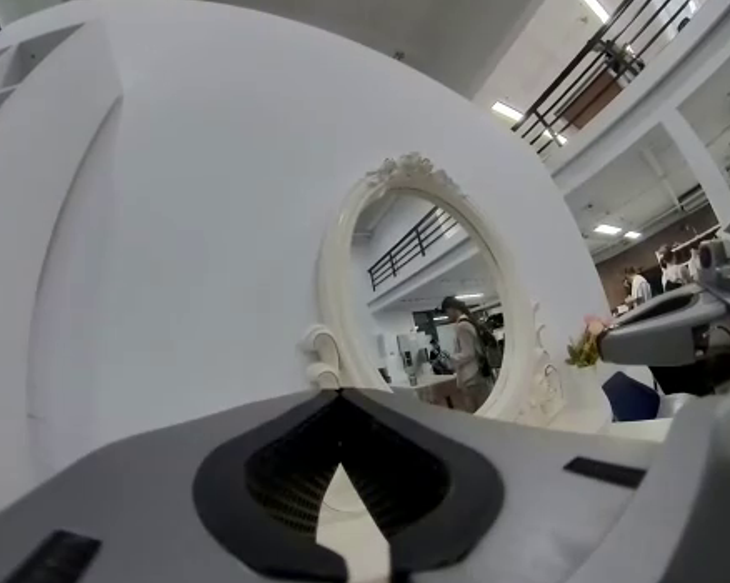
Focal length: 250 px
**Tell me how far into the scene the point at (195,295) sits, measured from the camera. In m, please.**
0.389 m

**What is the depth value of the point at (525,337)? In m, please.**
0.609 m

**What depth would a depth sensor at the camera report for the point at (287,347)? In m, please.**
0.428 m

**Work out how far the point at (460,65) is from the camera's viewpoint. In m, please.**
3.372 m

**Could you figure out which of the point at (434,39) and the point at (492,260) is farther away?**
the point at (434,39)

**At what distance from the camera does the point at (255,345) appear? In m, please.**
0.408 m

